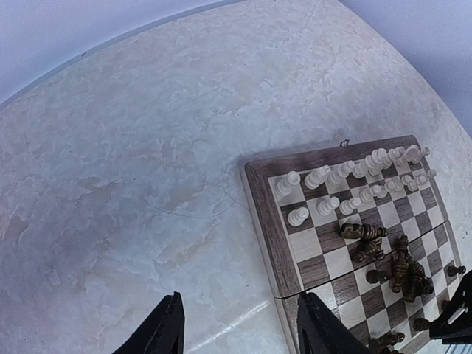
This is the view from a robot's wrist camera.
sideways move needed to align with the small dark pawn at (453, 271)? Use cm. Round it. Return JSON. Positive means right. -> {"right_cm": 30}
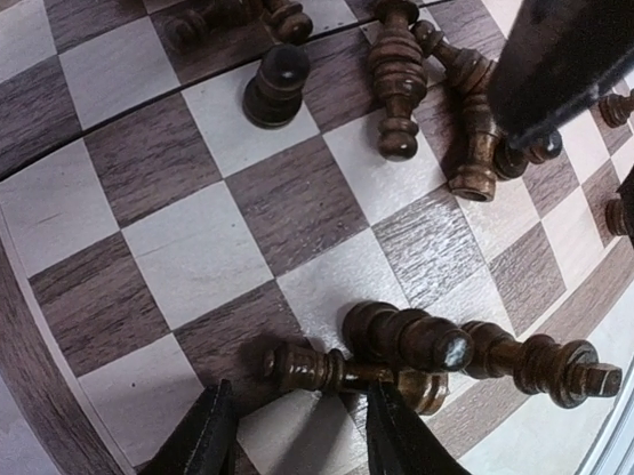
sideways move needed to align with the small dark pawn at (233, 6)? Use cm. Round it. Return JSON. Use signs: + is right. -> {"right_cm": -2}
